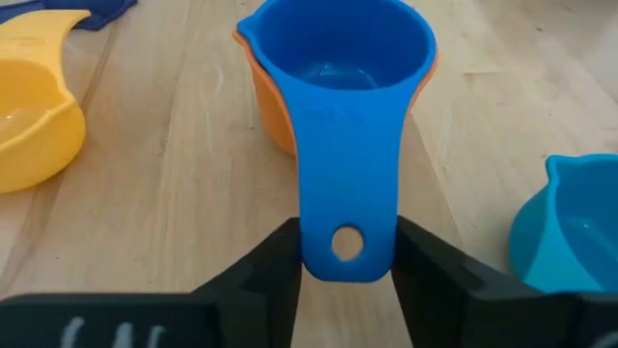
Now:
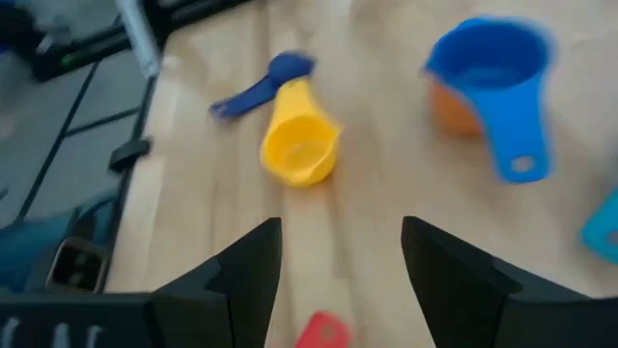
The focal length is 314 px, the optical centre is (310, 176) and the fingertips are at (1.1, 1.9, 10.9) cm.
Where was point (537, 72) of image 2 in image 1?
[407, 78]
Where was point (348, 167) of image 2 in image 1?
[97, 174]
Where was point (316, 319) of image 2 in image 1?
out of view
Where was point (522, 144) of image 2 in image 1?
[354, 200]
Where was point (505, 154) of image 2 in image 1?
[319, 214]
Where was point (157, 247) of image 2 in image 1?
out of view
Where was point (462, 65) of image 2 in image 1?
[309, 54]
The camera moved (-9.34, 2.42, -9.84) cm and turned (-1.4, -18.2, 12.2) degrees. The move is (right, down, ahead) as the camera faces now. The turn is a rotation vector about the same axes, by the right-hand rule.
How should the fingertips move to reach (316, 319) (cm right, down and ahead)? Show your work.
In image 1: out of view, so can't triangulate
Depth: about 21.1 cm
Right of the camera = (x - centre x) * depth / focal length = (316 - 310) * 21.1 / 314 = 0.4 cm
Down from the camera = (y - centre y) * depth / focal length = (319 - 176) * 21.1 / 314 = 9.6 cm
Offset = (right, down, depth) - fingertips = (0.4, 9.6, 21.1) - (1.1, 1.9, 10.9) = (-0.7, 7.7, 10.2) cm
Between the fingers? no
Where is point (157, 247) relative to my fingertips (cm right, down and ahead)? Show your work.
In image 1: out of view, so can't triangulate
Depth: about 29.2 cm
Right of the camera = (x - centre x) * depth / focal length = (157 - 310) * 29.2 / 314 = -14.2 cm
Down from the camera = (y - centre y) * depth / focal length = (247 - 176) * 29.2 / 314 = 6.6 cm
Offset = (right, down, depth) - fingertips = (-14.2, 6.6, 29.2) - (1.1, 1.9, 10.9) = (-15.3, 4.7, 18.3) cm
Between the fingers? no
